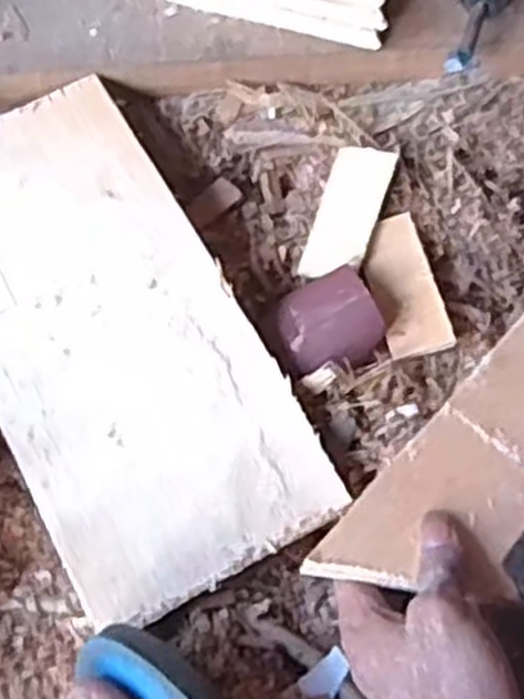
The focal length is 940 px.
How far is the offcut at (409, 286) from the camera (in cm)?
58.1
